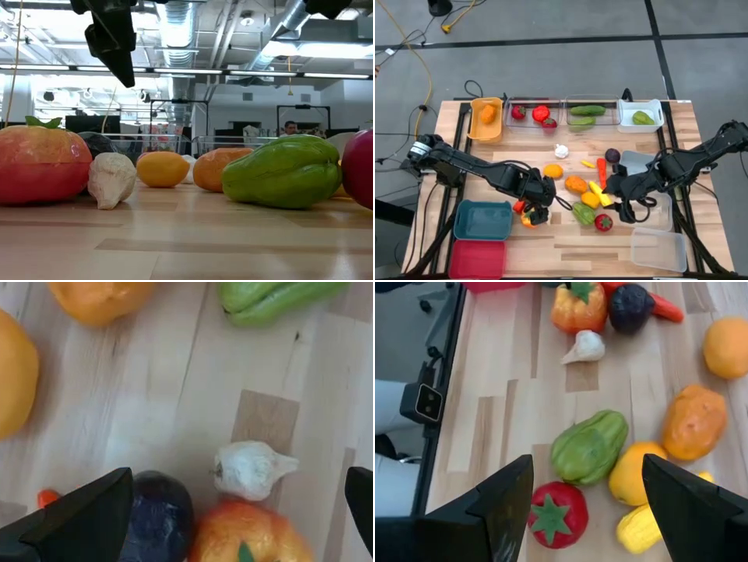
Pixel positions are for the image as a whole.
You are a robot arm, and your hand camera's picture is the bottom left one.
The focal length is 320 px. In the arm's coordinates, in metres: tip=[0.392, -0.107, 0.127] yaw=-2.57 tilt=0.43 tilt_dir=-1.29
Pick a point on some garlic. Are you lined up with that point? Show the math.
Garlic: at (252, 469)
Where the gripper would land: (201, 465)
Error right in the picture ≈ 0.028 m
Error up in the picture ≈ 0.000 m
Picture right, in the arm's axes = (cos(yaw), sin(yaw)) = (cos(-2.57), sin(-2.57)) = (-0.841, -0.541)
Picture up, in the arm's axes = (-sin(yaw), cos(yaw)) = (0.541, -0.841)
Move = error right × picture right + error up × picture up = 0.028 × (-0.841, -0.541) + 0.000 × (0.541, -0.841) = (-0.024, -0.015) m
New position = tip + move = (0.392, -0.107) + (-0.024, -0.015) = (0.368, -0.122) m
Length of the move = √((-0.024)² + (-0.015)²) = 0.028 m
Lined up (within 0.02 m)? 0.028 ≥ 0.02, so no
